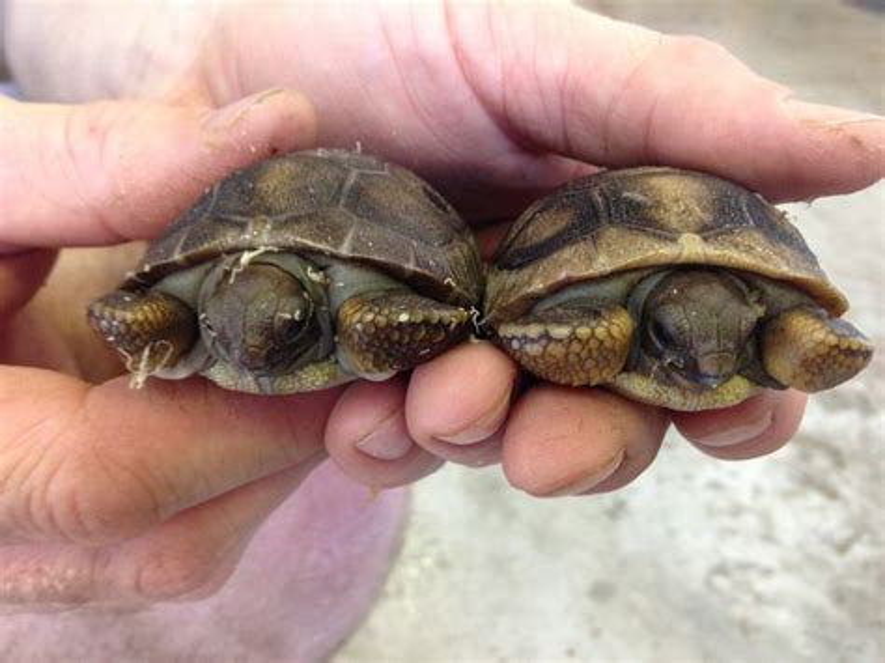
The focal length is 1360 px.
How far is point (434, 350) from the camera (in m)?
0.152
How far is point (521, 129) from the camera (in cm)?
19.8
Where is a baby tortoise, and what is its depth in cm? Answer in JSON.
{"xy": [297, 281], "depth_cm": 15.5}
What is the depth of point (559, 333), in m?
0.147
